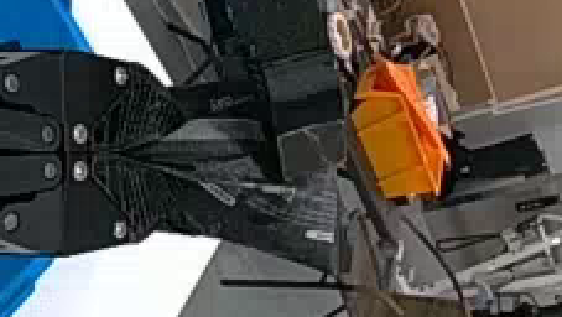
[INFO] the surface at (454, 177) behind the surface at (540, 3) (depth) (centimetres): 203
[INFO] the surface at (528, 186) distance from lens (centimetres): 474
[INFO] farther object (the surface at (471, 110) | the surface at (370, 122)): surface at (471, 110)
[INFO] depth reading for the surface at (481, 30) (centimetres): 328
